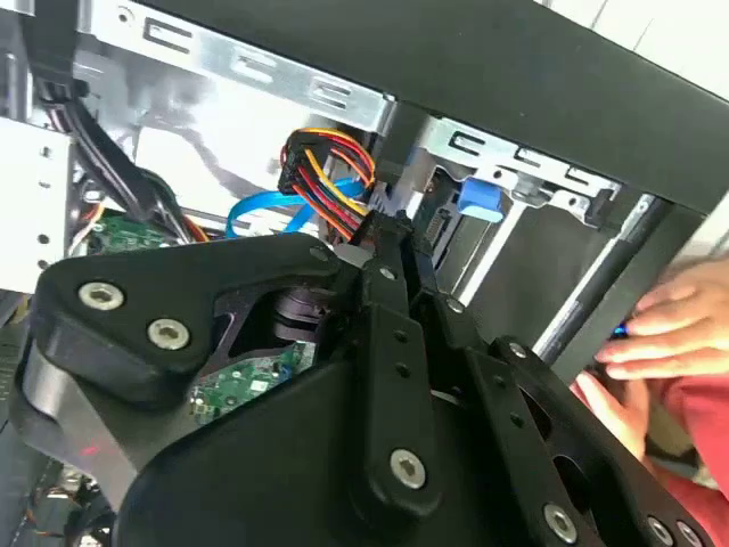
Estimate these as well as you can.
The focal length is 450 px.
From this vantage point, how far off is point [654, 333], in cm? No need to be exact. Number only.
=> 38
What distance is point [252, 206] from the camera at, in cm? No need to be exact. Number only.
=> 19
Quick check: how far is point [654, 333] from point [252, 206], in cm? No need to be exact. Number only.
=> 36
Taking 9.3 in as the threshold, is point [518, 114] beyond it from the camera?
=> No.
